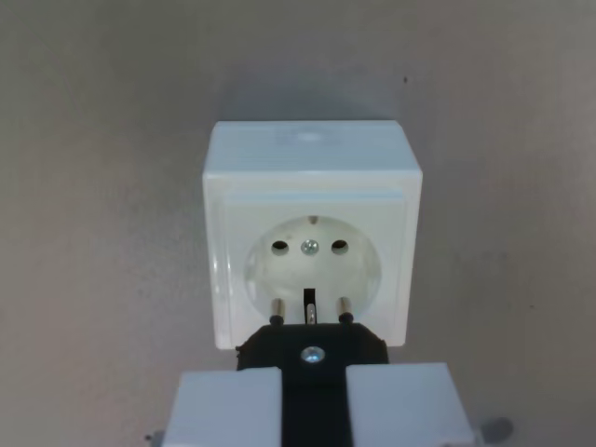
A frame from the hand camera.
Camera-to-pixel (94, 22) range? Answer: 7.0 inches
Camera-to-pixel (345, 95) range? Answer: 7.5 inches
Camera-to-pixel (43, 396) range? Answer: 9.7 inches
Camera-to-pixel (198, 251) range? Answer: 8.5 inches
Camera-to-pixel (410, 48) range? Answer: 7.2 inches
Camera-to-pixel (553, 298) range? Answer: 9.1 inches
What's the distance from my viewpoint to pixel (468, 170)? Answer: 8.0 inches
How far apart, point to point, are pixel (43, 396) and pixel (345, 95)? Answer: 7.1 inches
